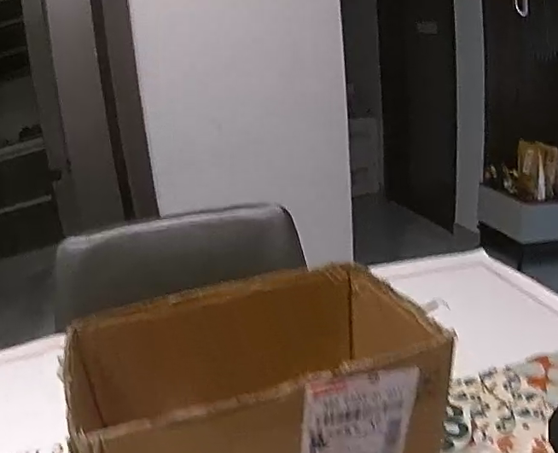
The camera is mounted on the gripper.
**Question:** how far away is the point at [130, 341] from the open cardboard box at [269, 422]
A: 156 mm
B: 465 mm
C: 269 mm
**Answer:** A

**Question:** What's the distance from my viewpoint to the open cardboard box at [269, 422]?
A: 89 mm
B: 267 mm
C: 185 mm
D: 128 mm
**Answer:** B

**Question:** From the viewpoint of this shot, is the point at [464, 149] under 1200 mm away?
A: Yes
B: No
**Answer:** B

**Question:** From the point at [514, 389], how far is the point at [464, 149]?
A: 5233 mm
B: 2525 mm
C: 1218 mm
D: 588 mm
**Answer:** B

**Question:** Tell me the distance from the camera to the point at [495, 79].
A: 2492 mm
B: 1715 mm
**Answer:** A

